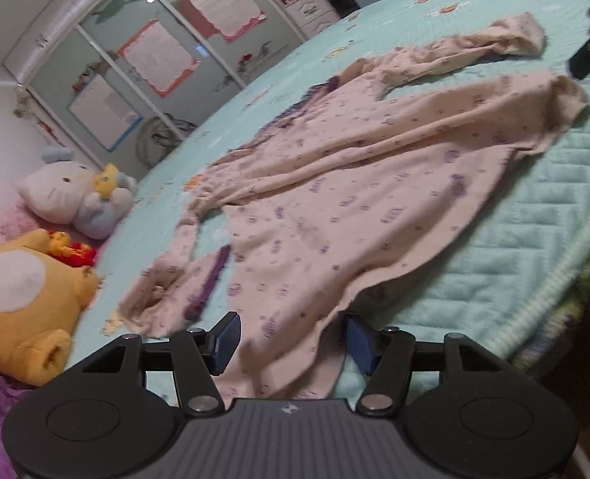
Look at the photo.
measured depth of the surface at [274, 51]:
2148 millimeters
the surface at [396, 221] depth value:
160 millimeters
the surface at [468, 240] distance from lens:
149 millimeters
nearest pick (the surface at [95, 38], the surface at [369, 241]):
The surface at [369, 241]
depth of the surface at [59, 132]:
1774 millimeters
the surface at [279, 476] depth value:
40 millimeters
3D dist the surface at [396, 221] to the surface at [95, 38]:
2805 millimeters
